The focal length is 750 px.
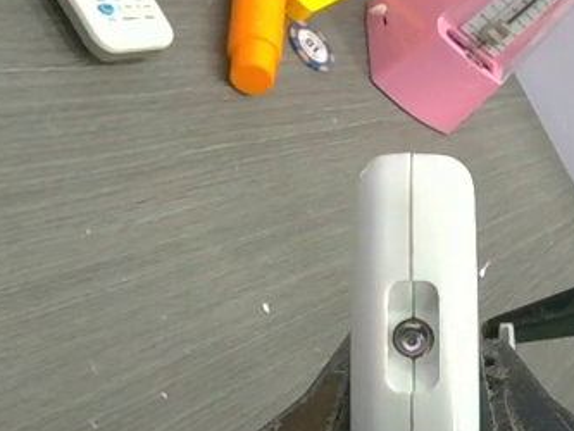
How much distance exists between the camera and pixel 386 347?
94mm

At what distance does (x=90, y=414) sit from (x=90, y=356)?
0.024 m

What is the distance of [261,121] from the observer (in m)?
0.465

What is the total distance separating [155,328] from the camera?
0.347 metres

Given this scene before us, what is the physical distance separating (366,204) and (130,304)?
0.848 ft

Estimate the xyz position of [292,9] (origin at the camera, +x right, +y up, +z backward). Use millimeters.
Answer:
(6, 143, -535)

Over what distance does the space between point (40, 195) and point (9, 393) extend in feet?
0.289

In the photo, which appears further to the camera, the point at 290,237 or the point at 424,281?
the point at 290,237

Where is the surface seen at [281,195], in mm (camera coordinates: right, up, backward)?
(-1, 11, -446)

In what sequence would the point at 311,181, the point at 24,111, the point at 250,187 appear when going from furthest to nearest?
the point at 311,181
the point at 250,187
the point at 24,111

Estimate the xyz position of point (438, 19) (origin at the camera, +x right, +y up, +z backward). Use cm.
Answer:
(11.4, 14.6, -55.2)

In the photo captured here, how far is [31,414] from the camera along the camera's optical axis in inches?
11.58

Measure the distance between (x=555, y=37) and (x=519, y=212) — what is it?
263 millimetres

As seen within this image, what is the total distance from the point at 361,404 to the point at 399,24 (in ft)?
1.721

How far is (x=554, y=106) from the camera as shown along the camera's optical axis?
81.1 cm

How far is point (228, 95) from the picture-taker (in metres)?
0.455

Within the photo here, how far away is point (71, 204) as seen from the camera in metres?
0.350

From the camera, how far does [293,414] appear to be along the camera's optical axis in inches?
3.98

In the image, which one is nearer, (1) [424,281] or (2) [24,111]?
(1) [424,281]

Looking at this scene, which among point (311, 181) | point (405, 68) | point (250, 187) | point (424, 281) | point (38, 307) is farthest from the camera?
point (405, 68)

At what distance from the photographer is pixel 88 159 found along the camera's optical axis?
368 mm

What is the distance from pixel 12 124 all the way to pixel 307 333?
171 mm

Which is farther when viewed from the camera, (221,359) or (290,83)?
(290,83)
